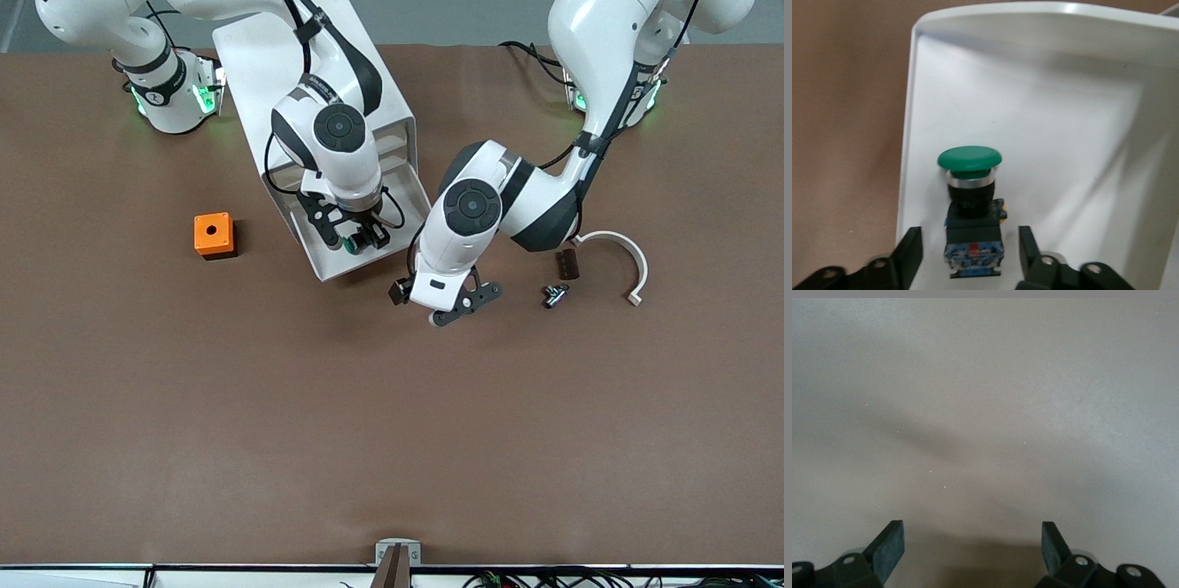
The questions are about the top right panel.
Q: Work out which of the button @ 969,211 and the spot at 1095,187 is closer to the camera. Reply in plain English.
A: Of the button @ 969,211 and the spot at 1095,187, nearest the camera position is the button @ 969,211.
Q: Report the point-to-point distance between the spot at 908,187 and the button @ 969,211. Reply in plain English.
A: A straight line from the spot at 908,187 to the button @ 969,211 would be 0.047 m long.
Q: Tell me which of the spot at 883,216 and the spot at 908,187 sits nearer to the lens. Reply in plain English.
A: Out of the spot at 883,216 and the spot at 908,187, closest to the camera is the spot at 908,187.
Q: If I'm looking through this camera, how far away is the spot at 835,281? Reply in plain English.
A: The distance between the camera and the spot at 835,281 comes out to 0.099 m.
Q: In this picture, how far from the camera is the spot at 1102,241? Reply in plain English.
A: From the viewpoint of this photo, the spot at 1102,241 is 0.184 m away.
Q: Taking the spot at 981,164 as the reference, how far behind it is the spot at 794,51 in depth? Reply in plain English.
A: The distance from the camera to the spot at 794,51 minus the distance to the spot at 981,164 comes out to 0.086 m.
Q: So how far is the spot at 794,51 from the spot at 835,281? Reply in plain English.
A: The distance separating the spot at 794,51 and the spot at 835,281 is roughly 0.228 m.
